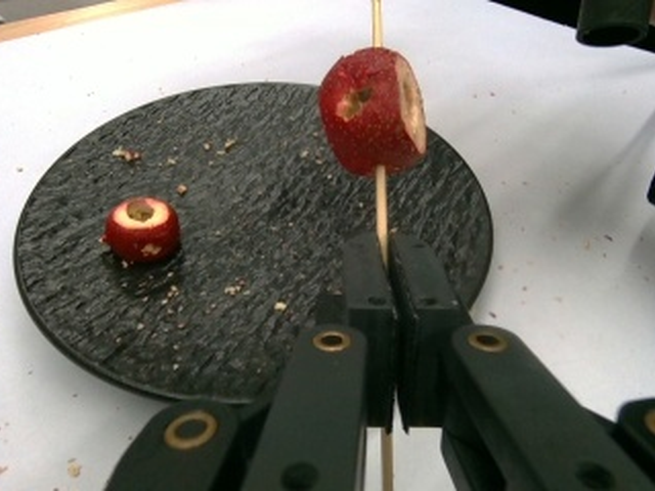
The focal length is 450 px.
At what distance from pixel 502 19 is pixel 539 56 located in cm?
8.5

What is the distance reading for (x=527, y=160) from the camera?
27.6 cm

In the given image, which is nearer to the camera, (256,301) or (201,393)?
(201,393)

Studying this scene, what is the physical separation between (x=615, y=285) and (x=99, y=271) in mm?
231

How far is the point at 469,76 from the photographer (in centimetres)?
35.2

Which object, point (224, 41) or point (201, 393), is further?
point (224, 41)

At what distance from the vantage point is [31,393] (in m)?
0.162

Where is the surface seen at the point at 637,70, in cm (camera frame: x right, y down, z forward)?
(26.7, -15.1, 37.2)

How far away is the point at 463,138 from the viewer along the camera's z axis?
290mm

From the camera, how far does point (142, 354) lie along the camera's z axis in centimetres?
15.2

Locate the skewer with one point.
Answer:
(379, 205)

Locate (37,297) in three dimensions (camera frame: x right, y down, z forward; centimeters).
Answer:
(-10.5, 1.9, 16.3)

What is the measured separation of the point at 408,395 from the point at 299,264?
123mm

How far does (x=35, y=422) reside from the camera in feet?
0.507

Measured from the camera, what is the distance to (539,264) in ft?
0.704

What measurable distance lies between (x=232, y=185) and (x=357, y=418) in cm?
19.2

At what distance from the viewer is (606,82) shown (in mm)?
354

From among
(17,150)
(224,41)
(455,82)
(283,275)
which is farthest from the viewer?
(224,41)
